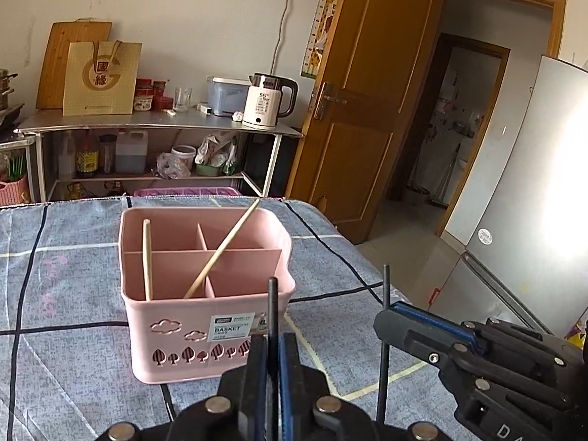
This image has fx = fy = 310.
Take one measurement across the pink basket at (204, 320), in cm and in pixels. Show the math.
True size ≈ 16.9 cm
Opposite edges: (203, 207), (213, 377)
Size in the image = √((213 − 203)² + (377 − 207)²) = 170 px
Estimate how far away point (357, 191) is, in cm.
178.1
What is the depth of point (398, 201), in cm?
322.2
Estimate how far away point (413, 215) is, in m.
3.017
